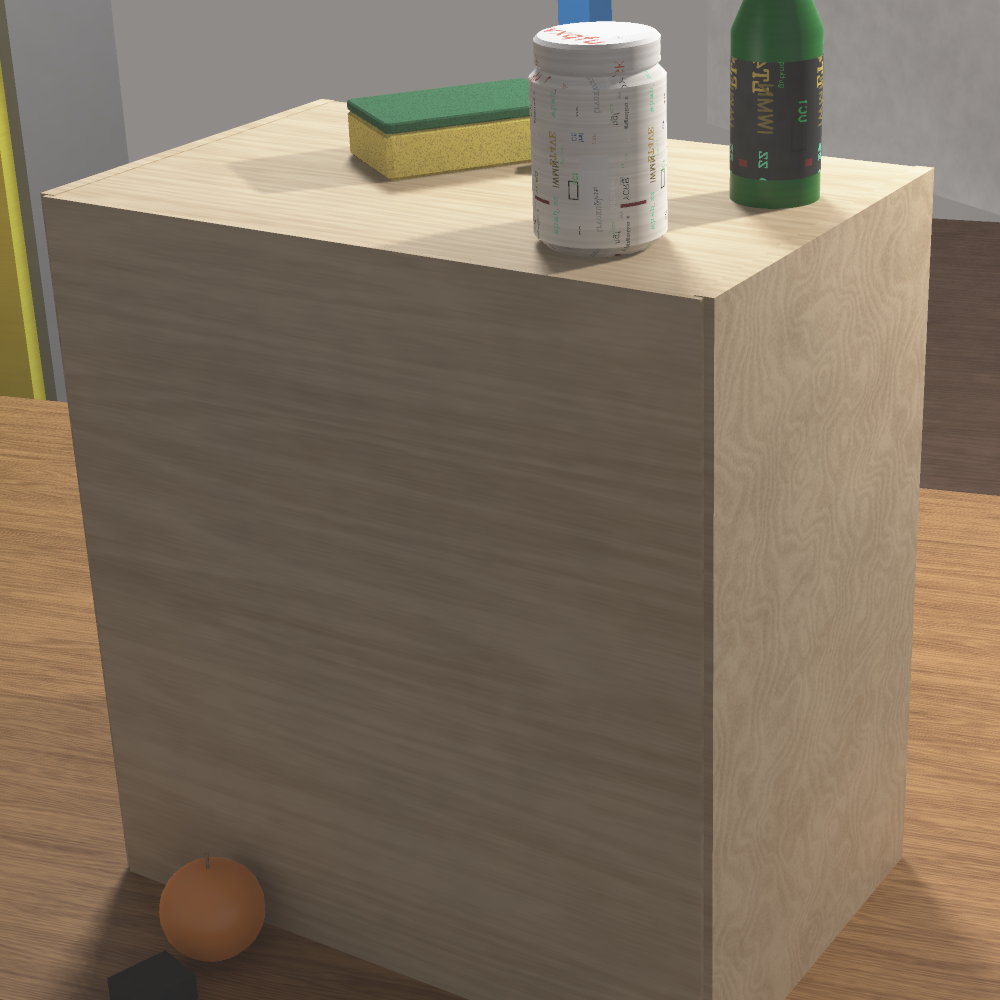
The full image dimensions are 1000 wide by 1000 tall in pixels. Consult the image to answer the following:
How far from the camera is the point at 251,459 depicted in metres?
1.133

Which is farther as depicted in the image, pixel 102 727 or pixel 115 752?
pixel 102 727

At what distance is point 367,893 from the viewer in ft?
3.963

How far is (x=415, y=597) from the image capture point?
1.102 metres

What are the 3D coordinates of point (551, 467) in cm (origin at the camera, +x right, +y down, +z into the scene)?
(2.5, -1.6, 101.9)

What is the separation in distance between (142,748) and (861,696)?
440 mm

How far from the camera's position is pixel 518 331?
1.000 meters

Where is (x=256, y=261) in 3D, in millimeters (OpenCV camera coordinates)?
(-127, -125, 1079)

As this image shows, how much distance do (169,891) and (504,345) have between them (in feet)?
1.382

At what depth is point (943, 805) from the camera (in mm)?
1362

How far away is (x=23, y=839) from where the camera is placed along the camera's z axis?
136.7cm

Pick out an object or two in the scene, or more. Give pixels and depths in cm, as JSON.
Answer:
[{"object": "jar", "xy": [598, 138], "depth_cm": 97.4}]

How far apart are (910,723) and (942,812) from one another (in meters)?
0.117

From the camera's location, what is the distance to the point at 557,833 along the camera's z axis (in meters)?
1.106

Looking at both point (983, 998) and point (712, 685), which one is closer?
point (712, 685)

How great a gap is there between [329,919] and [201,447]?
30.0 centimetres

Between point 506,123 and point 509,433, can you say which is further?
point 506,123

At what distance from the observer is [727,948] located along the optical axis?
1.095 metres
